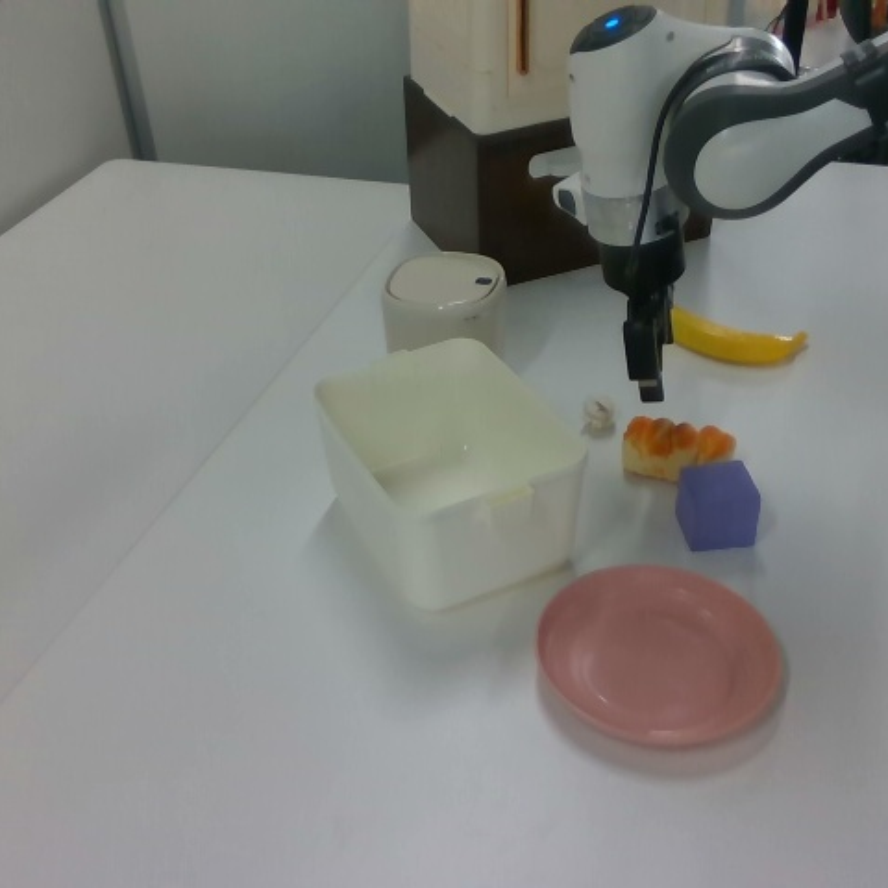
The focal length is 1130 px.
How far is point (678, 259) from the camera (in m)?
1.00
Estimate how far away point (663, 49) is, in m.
0.87
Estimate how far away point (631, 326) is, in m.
1.00
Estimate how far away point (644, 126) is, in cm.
89.9
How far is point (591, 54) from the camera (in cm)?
87.6
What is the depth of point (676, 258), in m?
0.99
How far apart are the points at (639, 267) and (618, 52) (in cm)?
19.5
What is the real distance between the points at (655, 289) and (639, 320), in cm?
3.2
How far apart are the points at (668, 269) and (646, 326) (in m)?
0.05
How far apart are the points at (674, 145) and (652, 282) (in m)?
0.18
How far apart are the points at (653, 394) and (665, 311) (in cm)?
7.9
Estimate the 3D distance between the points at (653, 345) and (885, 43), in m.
0.31
